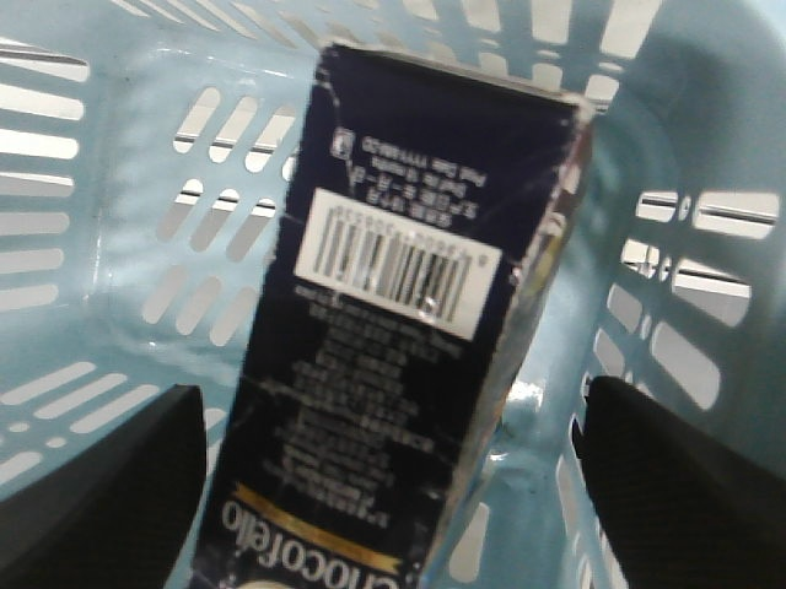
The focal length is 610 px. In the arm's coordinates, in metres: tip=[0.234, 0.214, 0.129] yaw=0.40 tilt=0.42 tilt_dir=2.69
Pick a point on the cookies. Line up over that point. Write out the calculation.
Cookies: pixel (405, 330)
Where the gripper would land: (393, 425)
Offset right in the picture ≈ 0.006 m
Offset up in the picture ≈ 0.022 m
Picture right, in the arm's axes = (cos(yaw), sin(yaw)) = (cos(0.40), sin(0.40)) = (0.921, 0.389)
Picture up, in the arm's axes = (-sin(yaw), cos(yaw)) = (-0.389, 0.921)
Move = offset right × picture right + offset up × picture up = 0.006 × (0.921, 0.389) + 0.022 × (-0.389, 0.921) = (-0.003, 0.023) m
New position = tip + move = (0.234, 0.214) + (-0.003, 0.023) = (0.231, 0.237) m
Distance to move = √((-0.003)² + 0.023²) = 0.023 m
Already lined up (within 0.02 m)? 0.023 ≥ 0.02, so no
